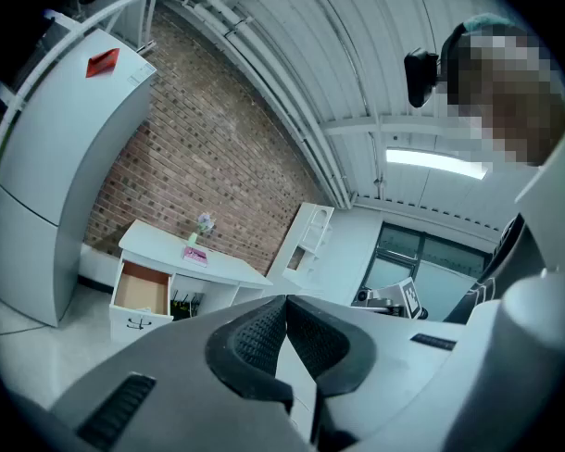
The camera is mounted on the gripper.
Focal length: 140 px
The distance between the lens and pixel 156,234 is 0.89 m.
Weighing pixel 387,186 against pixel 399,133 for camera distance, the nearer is pixel 399,133.
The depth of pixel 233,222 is 1.61 m.
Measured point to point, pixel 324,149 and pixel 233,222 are 1.57 m apart.
